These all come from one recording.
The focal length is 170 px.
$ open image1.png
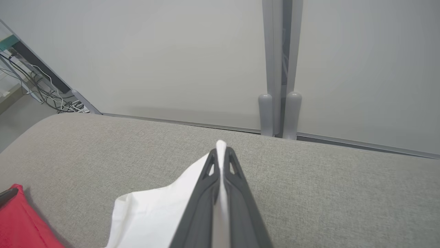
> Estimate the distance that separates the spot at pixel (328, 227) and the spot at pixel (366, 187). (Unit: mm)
62
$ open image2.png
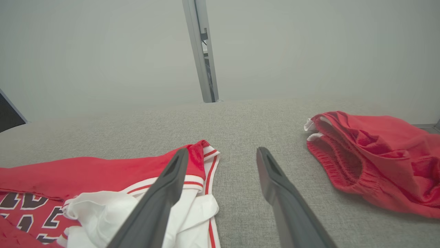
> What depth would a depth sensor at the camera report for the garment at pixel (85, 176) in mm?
212
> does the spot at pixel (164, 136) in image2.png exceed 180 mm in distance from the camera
yes
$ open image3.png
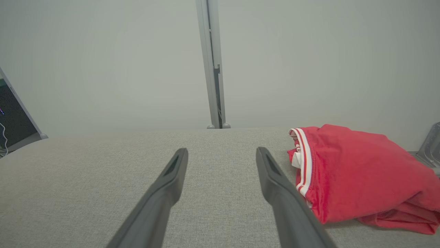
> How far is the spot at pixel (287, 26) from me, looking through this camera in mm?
596
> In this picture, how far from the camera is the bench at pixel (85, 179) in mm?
336
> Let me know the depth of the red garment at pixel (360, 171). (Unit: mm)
224
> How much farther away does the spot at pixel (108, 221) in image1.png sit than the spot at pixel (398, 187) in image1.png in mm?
46
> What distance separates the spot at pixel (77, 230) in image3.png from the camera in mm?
242
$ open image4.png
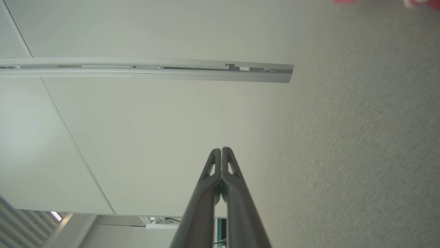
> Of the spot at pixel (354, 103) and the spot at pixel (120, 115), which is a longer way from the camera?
spot at pixel (120, 115)
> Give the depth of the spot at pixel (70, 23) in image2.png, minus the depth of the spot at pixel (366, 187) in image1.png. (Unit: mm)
422
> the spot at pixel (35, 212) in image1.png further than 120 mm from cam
yes
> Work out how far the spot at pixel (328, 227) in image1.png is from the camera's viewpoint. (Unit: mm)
150
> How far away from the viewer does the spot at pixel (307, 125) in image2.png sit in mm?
245
